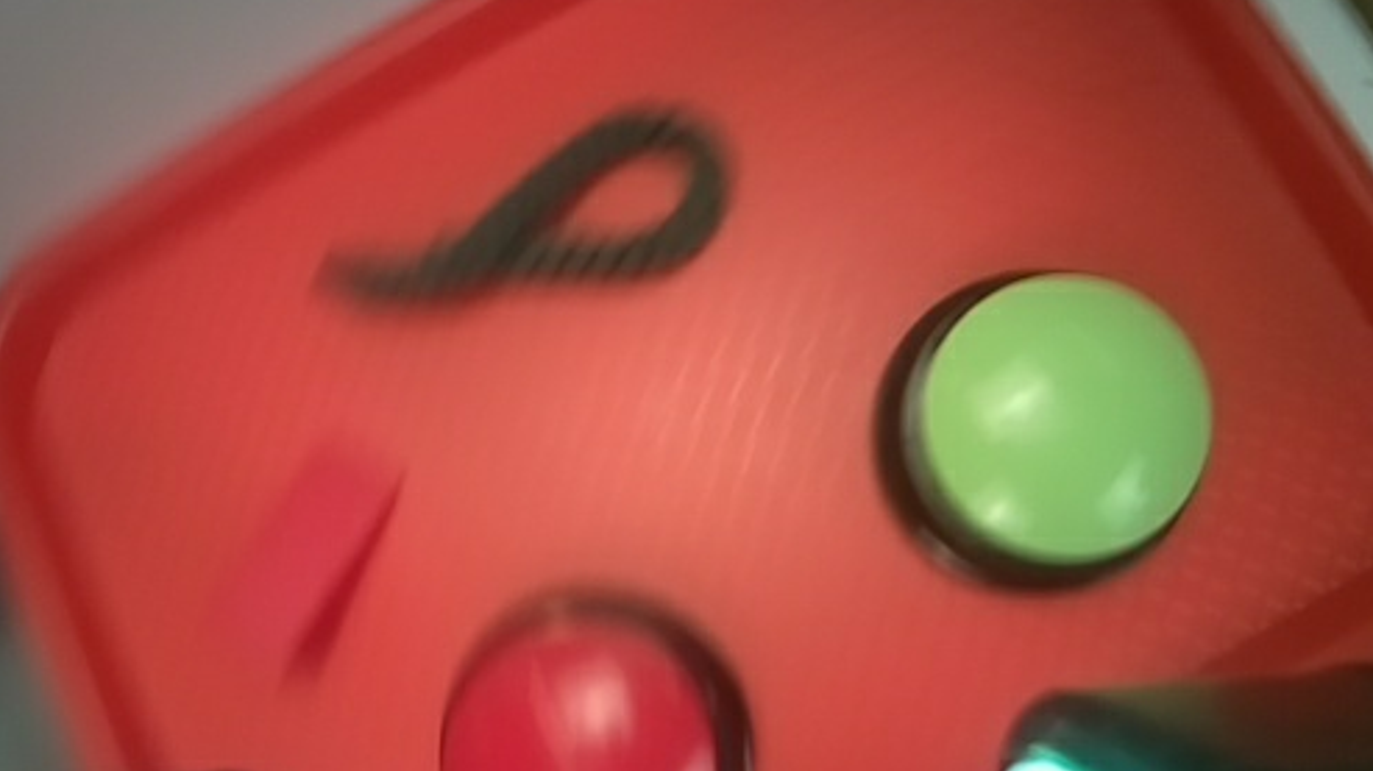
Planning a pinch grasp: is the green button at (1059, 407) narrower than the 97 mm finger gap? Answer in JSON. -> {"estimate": true}
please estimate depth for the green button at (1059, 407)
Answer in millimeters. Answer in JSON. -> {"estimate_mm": 230}
